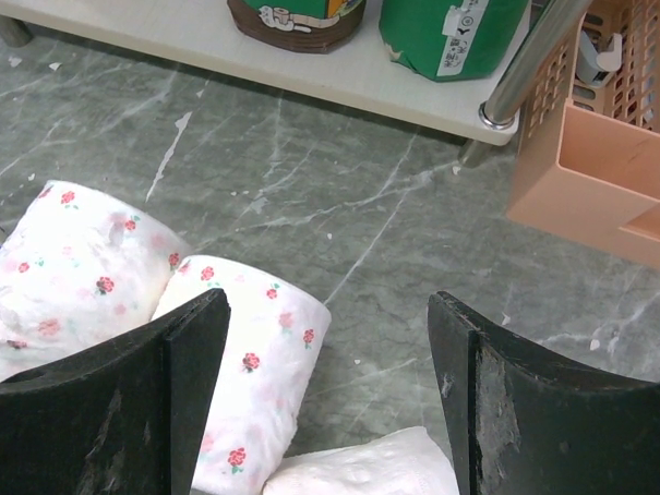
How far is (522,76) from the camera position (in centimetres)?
30.1

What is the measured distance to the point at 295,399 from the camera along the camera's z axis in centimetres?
25.1

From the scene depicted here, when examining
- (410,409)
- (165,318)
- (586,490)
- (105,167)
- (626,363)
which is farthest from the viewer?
(105,167)

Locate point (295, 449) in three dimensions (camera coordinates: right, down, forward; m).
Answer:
(-0.025, 0.146, 0.308)

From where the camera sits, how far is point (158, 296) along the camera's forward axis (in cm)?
27.3

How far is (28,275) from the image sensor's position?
0.239 metres

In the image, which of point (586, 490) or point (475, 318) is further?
point (475, 318)

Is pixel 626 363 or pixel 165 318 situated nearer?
pixel 165 318

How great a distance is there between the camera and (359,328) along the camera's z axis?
1.128ft

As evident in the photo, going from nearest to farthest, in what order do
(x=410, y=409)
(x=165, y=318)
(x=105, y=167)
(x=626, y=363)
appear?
(x=165, y=318) → (x=410, y=409) → (x=626, y=363) → (x=105, y=167)

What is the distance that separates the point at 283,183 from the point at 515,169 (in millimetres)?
222

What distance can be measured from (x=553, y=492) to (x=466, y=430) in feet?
0.124

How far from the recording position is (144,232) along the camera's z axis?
264 mm

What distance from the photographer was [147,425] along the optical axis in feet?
0.284

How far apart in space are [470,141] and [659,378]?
25.6 cm

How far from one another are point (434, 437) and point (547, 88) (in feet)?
1.081

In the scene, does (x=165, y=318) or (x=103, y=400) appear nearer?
(x=103, y=400)

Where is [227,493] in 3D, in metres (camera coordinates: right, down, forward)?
(-0.050, 0.121, 0.211)

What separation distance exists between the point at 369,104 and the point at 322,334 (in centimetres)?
19.8

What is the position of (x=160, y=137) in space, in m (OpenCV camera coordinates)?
(-0.156, -0.101, 0.398)

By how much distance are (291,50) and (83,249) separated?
228mm

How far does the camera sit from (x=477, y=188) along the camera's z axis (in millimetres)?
400

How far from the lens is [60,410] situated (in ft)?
0.194
